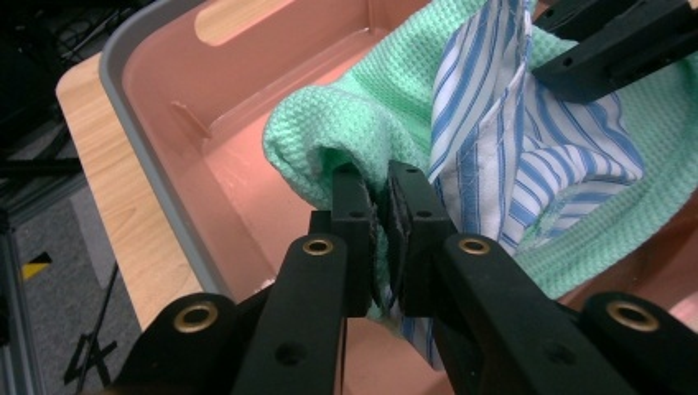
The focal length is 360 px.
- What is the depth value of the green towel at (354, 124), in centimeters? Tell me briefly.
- The green towel at (354, 124) lies at roughly 9.8 cm from the camera.
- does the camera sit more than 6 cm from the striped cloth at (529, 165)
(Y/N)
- Y
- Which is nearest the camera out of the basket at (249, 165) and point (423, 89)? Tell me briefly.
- From the camera's viewpoint, the closer of the basket at (249, 165) and point (423, 89) is point (423, 89).
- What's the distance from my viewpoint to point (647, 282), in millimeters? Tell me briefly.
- Measured from the camera, point (647, 282) is 169 mm away.
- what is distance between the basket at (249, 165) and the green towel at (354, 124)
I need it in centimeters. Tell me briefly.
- The Euclidean distance from the basket at (249, 165) to the green towel at (354, 124) measures 16.3 cm.
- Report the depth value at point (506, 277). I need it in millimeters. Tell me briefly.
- The camera sees point (506, 277) at a depth of 64 mm.
